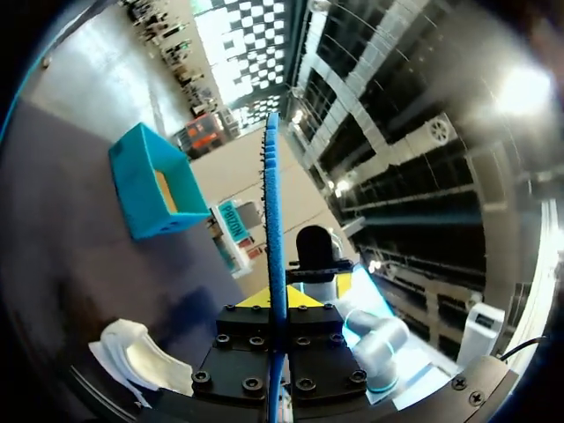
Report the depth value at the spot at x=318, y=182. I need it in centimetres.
825.6 centimetres

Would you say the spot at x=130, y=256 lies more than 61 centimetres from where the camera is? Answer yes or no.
no

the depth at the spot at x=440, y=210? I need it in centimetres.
365.3 centimetres

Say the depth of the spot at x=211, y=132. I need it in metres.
3.747 metres

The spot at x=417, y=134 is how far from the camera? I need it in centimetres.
331.3 centimetres

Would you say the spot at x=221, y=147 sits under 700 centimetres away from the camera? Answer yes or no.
yes

